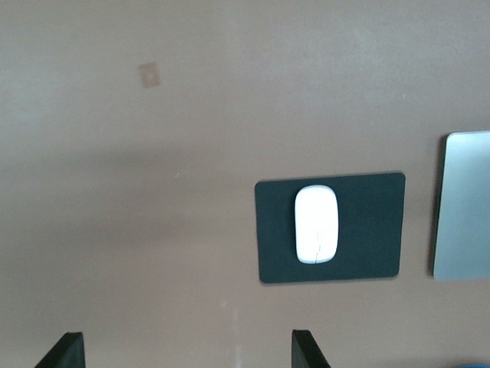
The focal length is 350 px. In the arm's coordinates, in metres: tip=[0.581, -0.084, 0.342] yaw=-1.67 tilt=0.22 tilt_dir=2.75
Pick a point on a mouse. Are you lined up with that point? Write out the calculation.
Mouse: pixel (315, 224)
Spot straight below the gripper: (219, 176)
Offset right in the picture ≈ 0.132 m
Offset up in the picture ≈ -0.063 m
Picture right, in the arm's axes = (cos(yaw), sin(yaw)) = (cos(-1.67), sin(-1.67)) = (-0.099, -0.995)
Picture up, in the arm's axes = (-sin(yaw), cos(yaw)) = (0.995, -0.099)
Move = offset right × picture right + offset up × picture up = 0.132 × (-0.099, -0.995) + (-0.063) × (0.995, -0.099) = (-0.076, -0.125) m
Goal = tip + move = (0.581, -0.084) + (-0.076, -0.125) = (0.505, -0.209) m
Length of the move = √((-0.076)² + (-0.125)²) = 0.146 m
Lined up (within 0.02 m)? 0.146 ≥ 0.02, so no
